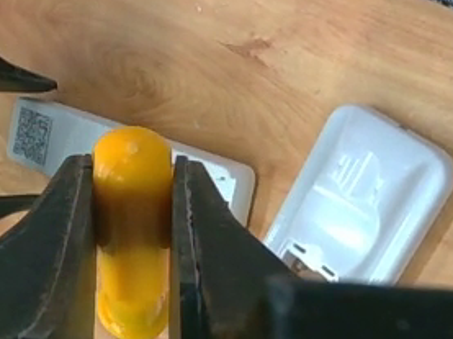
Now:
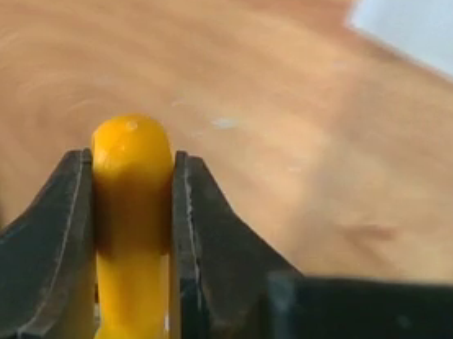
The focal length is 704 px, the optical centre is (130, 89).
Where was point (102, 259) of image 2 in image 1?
moved
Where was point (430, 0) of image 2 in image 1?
out of view
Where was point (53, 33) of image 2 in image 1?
out of view
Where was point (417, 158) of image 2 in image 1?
out of view
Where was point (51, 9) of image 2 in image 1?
out of view
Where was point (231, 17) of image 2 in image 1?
out of view
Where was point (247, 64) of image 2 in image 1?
out of view
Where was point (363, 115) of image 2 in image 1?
out of view
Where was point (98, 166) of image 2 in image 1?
on the gripper
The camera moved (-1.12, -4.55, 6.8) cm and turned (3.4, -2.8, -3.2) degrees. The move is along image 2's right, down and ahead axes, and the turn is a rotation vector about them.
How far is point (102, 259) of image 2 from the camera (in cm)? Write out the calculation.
In image 1: it moved, so can't triangulate
Depth ≈ 14.2 cm
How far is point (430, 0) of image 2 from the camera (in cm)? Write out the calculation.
In image 1: out of view, so can't triangulate
Depth ≈ 22.3 cm
